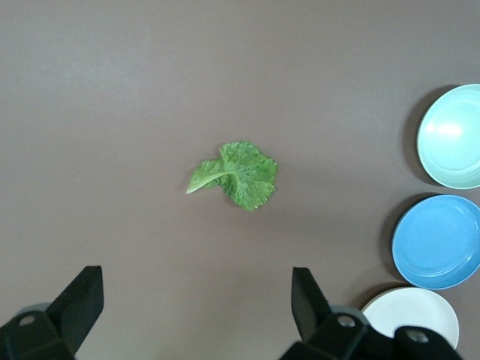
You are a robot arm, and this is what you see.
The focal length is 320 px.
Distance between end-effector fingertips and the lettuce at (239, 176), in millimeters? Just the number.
440
